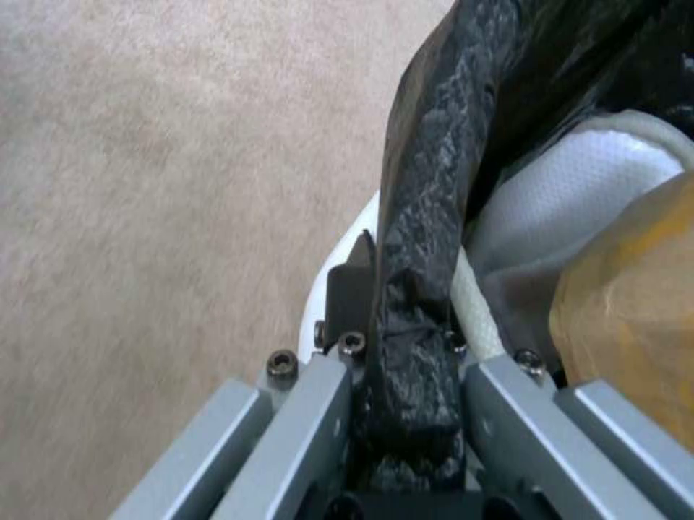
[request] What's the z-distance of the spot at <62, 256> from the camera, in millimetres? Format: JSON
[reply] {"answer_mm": 411}
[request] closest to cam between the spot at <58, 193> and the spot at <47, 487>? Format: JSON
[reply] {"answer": "spot at <47, 487>"}
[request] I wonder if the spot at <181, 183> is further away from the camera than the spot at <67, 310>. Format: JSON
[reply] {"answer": true}
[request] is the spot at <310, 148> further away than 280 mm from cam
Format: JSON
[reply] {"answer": true}
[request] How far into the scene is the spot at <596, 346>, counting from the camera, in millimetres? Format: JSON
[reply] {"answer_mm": 131}
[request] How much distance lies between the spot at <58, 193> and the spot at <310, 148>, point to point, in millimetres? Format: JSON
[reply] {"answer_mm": 351}
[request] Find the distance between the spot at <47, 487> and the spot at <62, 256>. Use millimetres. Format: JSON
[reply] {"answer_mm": 190}
